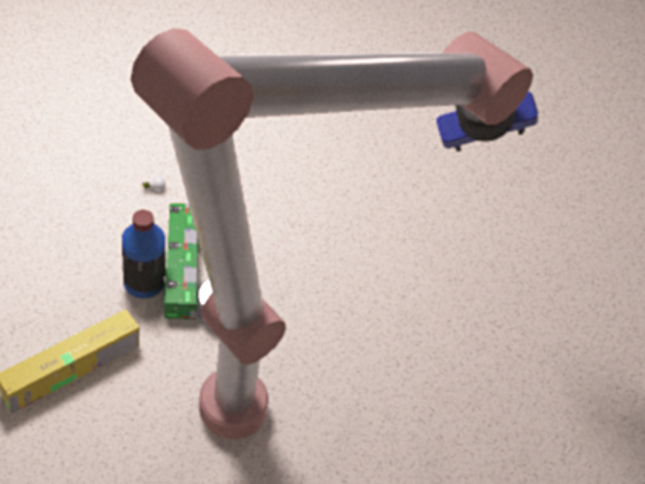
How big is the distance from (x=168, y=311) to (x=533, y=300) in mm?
547

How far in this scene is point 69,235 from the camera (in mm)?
1316

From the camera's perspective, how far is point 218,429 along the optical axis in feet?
3.669

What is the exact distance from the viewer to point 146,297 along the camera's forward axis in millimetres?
1258

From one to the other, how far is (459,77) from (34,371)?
2.117 feet

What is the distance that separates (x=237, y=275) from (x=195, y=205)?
0.407ft

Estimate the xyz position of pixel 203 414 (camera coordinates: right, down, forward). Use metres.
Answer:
(-0.154, 0.221, 1.124)

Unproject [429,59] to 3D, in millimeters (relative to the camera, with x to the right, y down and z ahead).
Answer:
(101, -176, 851)

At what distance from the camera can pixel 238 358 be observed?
38.88 inches

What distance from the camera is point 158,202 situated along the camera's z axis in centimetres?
138.9

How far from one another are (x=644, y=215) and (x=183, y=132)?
1.067 meters

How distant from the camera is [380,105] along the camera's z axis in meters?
0.815

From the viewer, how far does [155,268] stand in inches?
47.96

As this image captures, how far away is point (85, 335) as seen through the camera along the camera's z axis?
1149 millimetres
